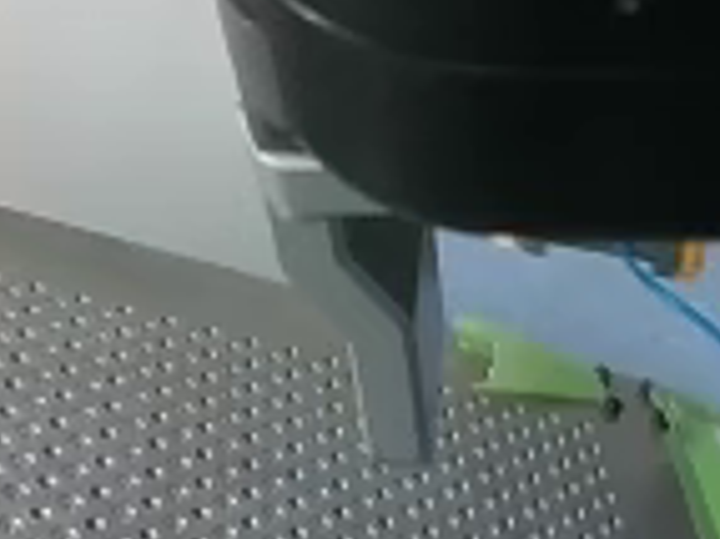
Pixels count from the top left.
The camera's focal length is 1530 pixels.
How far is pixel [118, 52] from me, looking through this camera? I'd estimate 123.7cm.
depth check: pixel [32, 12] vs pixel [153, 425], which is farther Pixel [32, 12] lies farther out.
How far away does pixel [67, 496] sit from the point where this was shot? Its depth is about 61.7cm.
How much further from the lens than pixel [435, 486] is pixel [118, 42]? 53.1cm.
